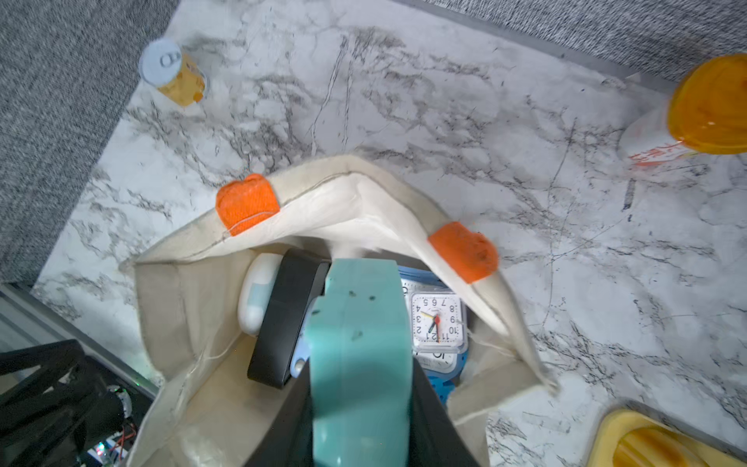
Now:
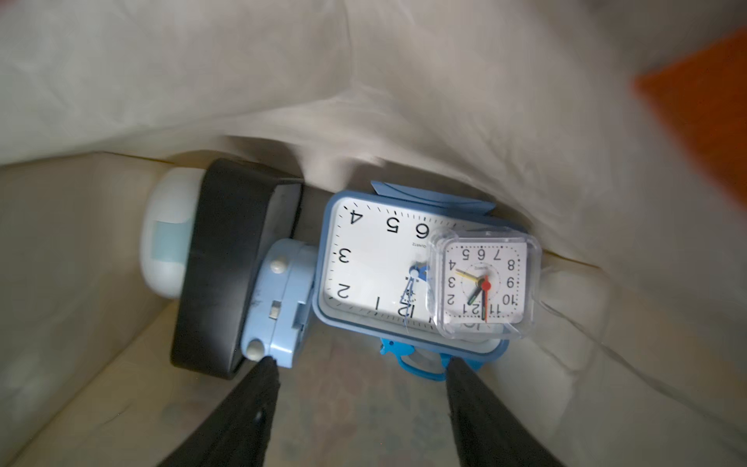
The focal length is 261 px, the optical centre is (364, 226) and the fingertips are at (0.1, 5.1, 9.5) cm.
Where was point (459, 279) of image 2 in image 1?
[423, 317]
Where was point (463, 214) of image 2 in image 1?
[424, 280]
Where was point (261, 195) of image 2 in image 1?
[312, 270]
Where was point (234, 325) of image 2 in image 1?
[288, 351]
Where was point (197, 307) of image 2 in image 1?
[270, 336]
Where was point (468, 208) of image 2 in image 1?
[430, 276]
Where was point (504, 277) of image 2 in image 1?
[449, 316]
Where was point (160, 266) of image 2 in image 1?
[250, 309]
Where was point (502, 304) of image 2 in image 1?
[449, 333]
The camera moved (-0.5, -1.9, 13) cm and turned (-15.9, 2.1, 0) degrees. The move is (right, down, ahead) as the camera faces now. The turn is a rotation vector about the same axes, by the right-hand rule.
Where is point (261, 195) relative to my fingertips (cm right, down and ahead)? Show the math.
Same point in image 1: (312, 270)
Lens distortion: small
Without the rotation = (312, 270) rotated by (15.9, -2.1, 0) degrees = (302, 197)
Parallax in x = 302 - 261 = 41 px
Pixels from centre = 302 - 364 = -62 px
Depth = (focal length * move right - pixels from centre * move ahead) / parallax = (261 * (-0.5) - (-62) * 13) / 41 = (-130.5 - (-806)) / 41 = 675.5 / 41 = 16.5 cm
Right of the camera: about -6.5 cm
Down from the camera: about -1.8 cm
From the fingertips = (right, down, depth) - fingertips = (-6.5, -1.8, 16.5) - (0.1, 5.1, 9.5) = (-6.6, -6.9, 7.0) cm
Would closing now pinch that exact spot? no
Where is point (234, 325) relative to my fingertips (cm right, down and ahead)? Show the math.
Same point in image 1: (288, 351)
Lens distortion: small, but non-square pixels can throw off triangulation
Estimated depth: about 17.3 cm
Right of the camera: about -8.6 cm
Down from the camera: about 6.1 cm
From the fingertips = (right, down, depth) - fingertips = (-8.6, 6.1, 17.3) - (0.1, 5.1, 9.5) = (-8.7, 1.0, 7.8) cm
Would closing now pinch that exact spot? no
